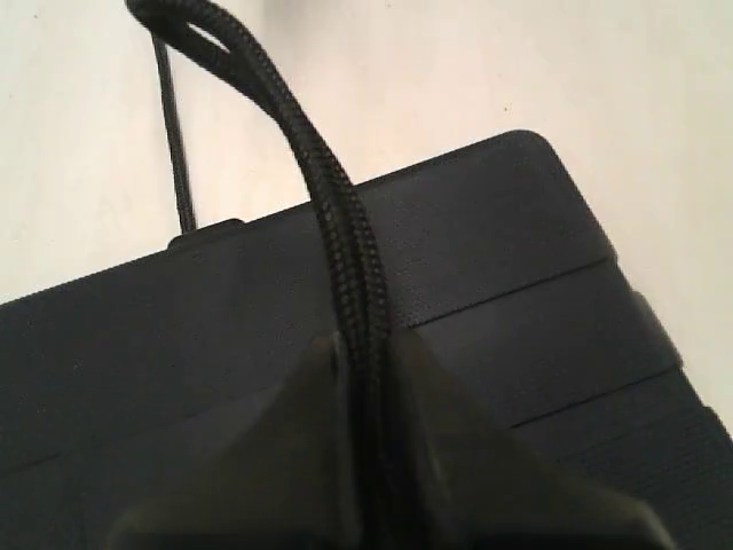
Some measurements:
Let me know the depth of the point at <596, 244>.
18.6 centimeters

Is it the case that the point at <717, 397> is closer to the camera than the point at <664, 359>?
no

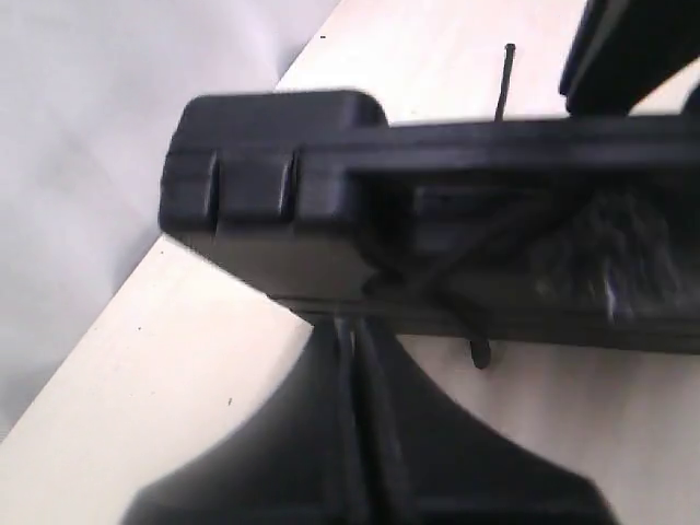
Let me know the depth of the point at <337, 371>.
9.2 centimeters

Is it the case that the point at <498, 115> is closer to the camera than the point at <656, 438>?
no

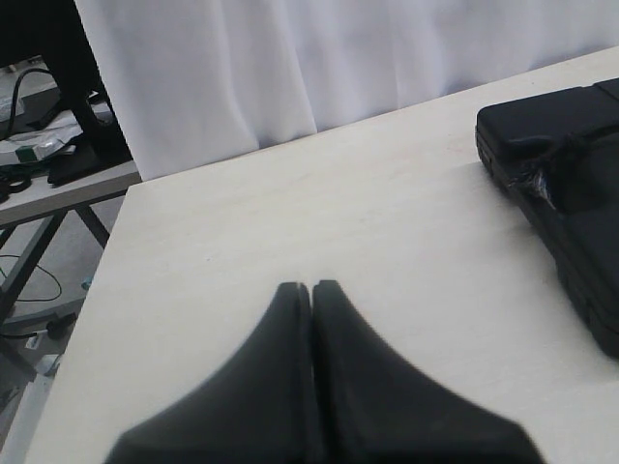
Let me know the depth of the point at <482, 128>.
48.1 centimeters

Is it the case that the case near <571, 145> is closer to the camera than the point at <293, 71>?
yes

